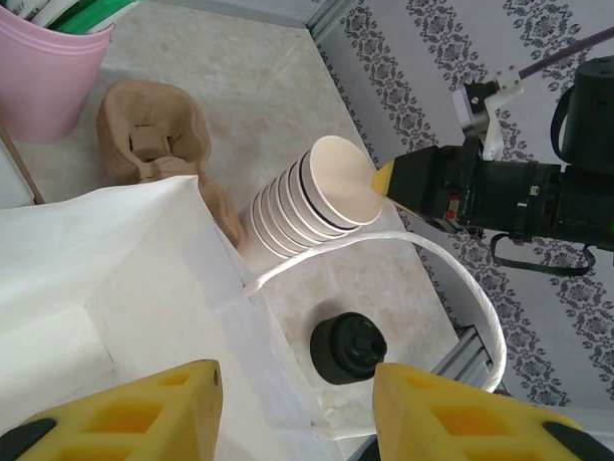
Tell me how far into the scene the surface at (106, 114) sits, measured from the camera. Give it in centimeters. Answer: ~37.6 cm
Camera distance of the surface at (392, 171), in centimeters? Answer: ~34.7 cm
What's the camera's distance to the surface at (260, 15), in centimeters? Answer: ~76.6 cm
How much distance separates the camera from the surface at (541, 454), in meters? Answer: ~0.057 m
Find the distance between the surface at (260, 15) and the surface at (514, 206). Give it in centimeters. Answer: ~66.4 cm
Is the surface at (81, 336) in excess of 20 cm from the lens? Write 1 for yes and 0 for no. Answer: 1
